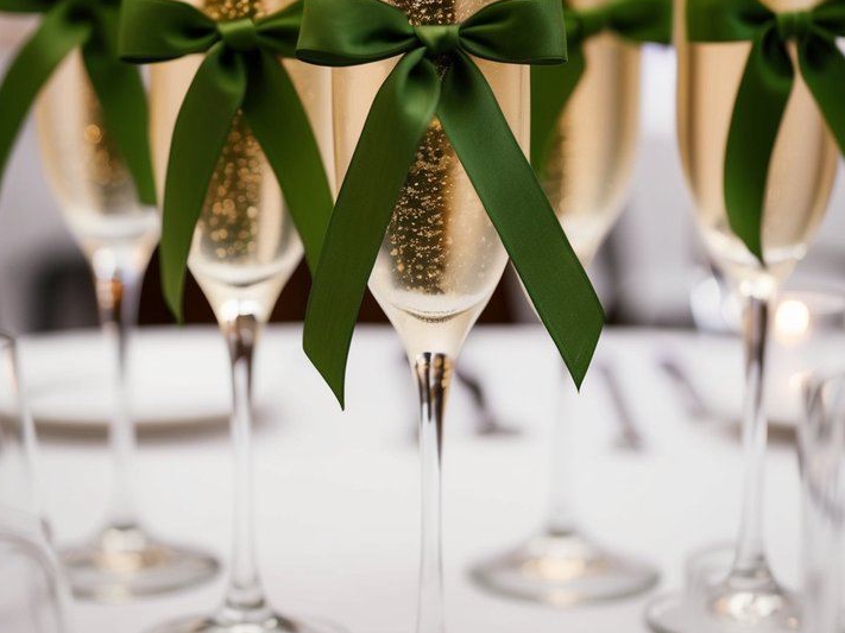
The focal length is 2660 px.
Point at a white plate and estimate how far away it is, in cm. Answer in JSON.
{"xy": [152, 378], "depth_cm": 95.0}
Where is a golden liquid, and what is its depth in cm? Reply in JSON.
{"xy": [437, 183], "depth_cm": 66.5}
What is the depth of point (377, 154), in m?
0.646
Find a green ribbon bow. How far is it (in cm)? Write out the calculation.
Pixel: (473, 143)
Endpoints: (401, 10), (577, 383)
Span in pixels = √((577 − 401)² + (383 − 10)²) = 412 px
Actual span ≈ 10.1 cm
Depth = focal length × actual span / span in pixels = 2660 × 10.1 / 412 = 65.2 cm
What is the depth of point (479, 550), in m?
0.795
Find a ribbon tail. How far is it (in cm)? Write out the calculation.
Pixel: (367, 210)
Endpoints: (319, 369), (420, 52)
Span in pixels = √((420 − 319)² + (369 − 52)²) = 333 px
Actual span ≈ 8.1 cm
Depth = focal length × actual span / span in pixels = 2660 × 8.1 / 333 = 64.7 cm
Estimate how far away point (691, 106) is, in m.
0.785
